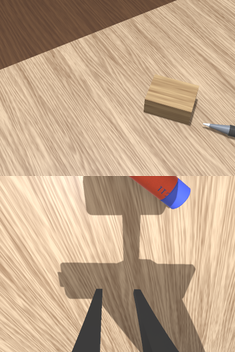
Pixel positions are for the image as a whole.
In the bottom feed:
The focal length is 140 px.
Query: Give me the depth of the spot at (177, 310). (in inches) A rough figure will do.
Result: 7in.
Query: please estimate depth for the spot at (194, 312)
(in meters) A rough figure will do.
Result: 0.19m.
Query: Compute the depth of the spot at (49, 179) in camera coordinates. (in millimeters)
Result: 96mm.
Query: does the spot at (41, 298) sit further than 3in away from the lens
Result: Yes.
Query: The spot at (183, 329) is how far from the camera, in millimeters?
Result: 207mm.
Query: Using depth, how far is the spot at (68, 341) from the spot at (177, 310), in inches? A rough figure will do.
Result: 6in.
